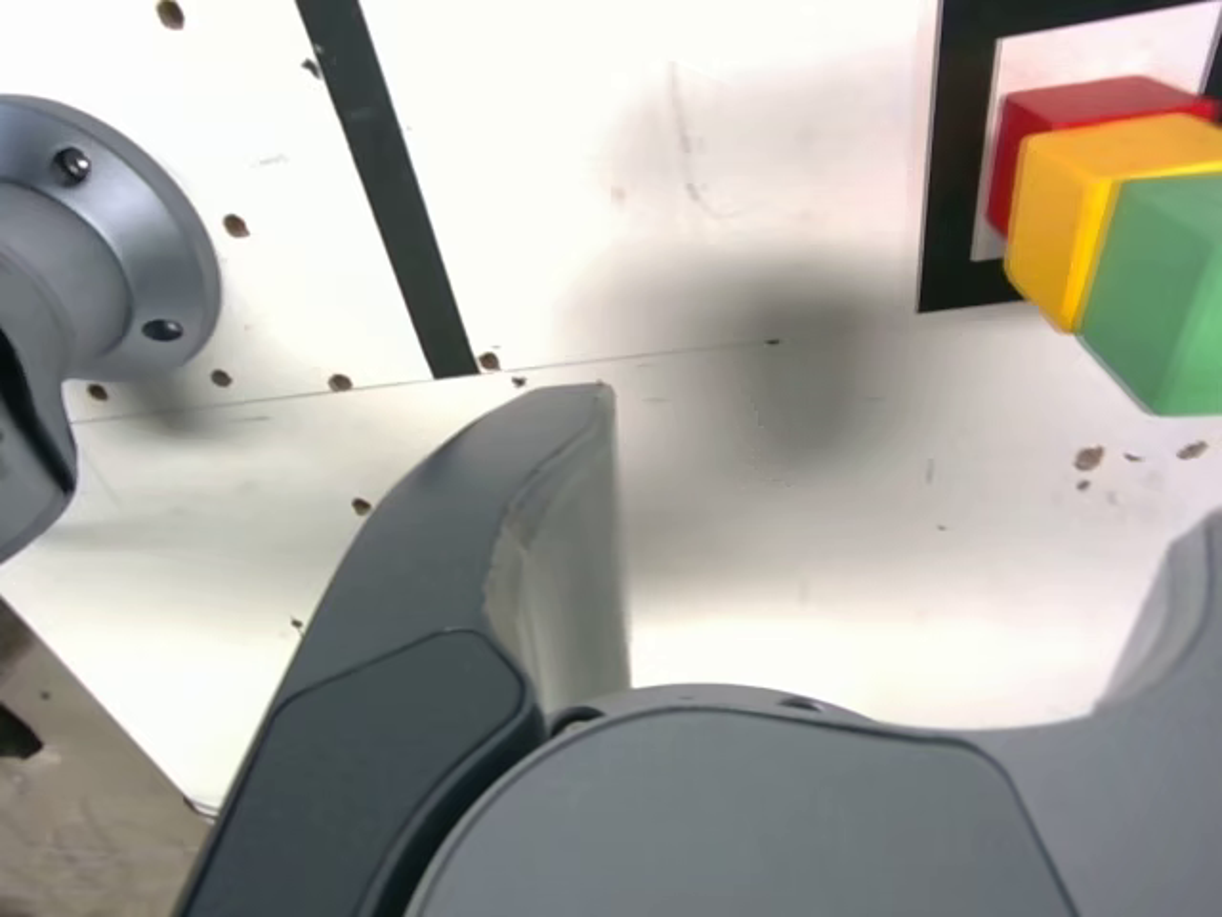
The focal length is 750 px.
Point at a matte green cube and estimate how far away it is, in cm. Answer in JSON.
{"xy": [1152, 325], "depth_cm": 16.4}
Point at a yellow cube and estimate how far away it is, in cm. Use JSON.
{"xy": [1072, 170], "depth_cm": 17.9}
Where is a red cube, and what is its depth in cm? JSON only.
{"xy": [1127, 96], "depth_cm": 21.1}
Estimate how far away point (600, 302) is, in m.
0.279
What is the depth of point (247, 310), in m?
0.290
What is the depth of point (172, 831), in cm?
228.1
